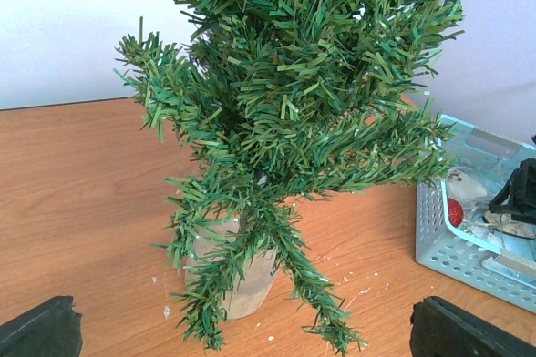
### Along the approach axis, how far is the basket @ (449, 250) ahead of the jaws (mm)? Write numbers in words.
Two hundred ninety millimetres

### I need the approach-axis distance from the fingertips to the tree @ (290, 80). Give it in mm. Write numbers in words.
One hundred one millimetres

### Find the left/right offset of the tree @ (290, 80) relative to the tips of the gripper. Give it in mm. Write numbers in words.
Right by twenty millimetres

